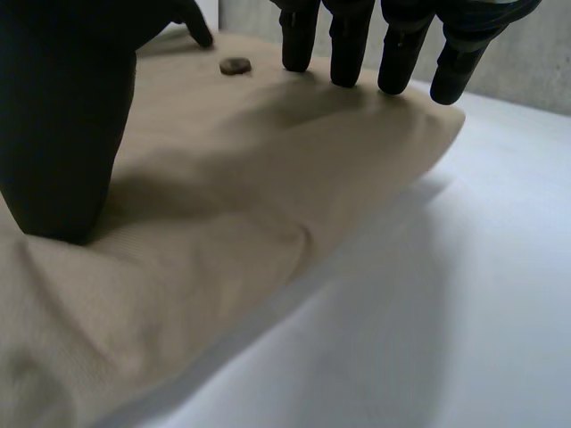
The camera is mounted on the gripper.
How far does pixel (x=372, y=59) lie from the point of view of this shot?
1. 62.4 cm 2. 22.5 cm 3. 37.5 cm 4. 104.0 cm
1
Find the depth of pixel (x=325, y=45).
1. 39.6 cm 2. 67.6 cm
2
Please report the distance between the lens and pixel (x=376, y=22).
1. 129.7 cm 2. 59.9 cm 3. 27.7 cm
2
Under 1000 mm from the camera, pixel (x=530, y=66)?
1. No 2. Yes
2
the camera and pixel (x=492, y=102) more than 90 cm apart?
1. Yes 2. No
2
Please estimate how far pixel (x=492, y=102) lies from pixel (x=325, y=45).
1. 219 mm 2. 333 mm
2
